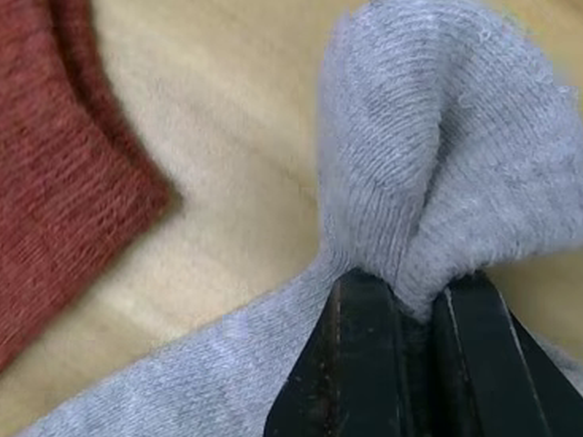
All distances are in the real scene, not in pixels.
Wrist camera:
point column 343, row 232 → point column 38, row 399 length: 71 millimetres
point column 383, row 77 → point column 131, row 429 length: 71 millimetres
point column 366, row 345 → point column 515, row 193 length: 32 millimetres
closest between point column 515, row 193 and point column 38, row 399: point column 515, row 193
